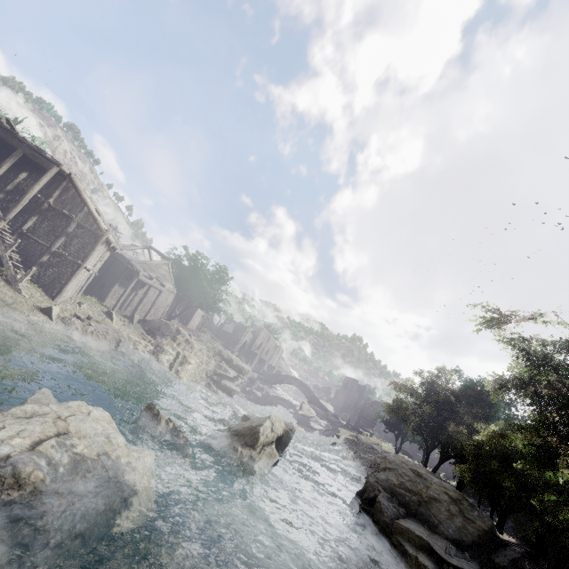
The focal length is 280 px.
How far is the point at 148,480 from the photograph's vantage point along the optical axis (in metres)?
10.1

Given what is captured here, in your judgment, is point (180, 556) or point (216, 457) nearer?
point (180, 556)

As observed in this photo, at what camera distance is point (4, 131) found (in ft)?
70.0

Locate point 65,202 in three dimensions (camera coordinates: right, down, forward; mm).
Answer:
(-18114, -6797, 23516)

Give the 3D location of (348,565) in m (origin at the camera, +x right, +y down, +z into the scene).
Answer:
(2.50, 11.08, 11.20)

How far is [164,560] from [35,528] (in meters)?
3.57

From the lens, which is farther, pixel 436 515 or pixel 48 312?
pixel 48 312

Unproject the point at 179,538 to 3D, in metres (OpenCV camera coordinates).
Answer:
(-3.36, 8.11, 9.09)

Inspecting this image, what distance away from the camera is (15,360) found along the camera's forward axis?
13.9m

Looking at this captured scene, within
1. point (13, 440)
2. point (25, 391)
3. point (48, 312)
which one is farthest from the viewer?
point (48, 312)

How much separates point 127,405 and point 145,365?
8.92 metres

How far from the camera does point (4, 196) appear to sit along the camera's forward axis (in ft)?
72.1

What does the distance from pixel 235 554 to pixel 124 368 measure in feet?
53.1

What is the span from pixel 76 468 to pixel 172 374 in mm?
21457

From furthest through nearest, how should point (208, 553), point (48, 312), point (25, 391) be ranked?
point (48, 312) > point (25, 391) > point (208, 553)

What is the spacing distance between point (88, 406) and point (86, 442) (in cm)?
203

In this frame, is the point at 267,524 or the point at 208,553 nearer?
the point at 208,553

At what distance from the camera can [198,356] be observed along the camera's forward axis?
35656 millimetres

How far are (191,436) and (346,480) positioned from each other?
13.4 meters

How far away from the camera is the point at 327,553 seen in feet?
39.4

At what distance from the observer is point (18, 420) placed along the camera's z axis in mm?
7836

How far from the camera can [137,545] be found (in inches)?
317

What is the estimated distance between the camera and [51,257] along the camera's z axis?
22.6m
